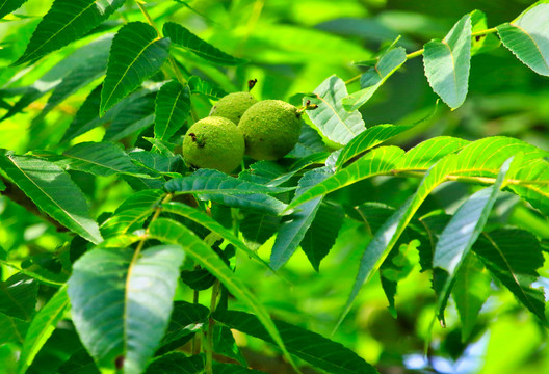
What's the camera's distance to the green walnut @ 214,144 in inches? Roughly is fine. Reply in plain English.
It's 30 inches away.

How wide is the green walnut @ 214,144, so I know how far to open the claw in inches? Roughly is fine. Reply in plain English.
Probably around 2 inches.

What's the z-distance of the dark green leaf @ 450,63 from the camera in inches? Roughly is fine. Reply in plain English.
Close to 29 inches.

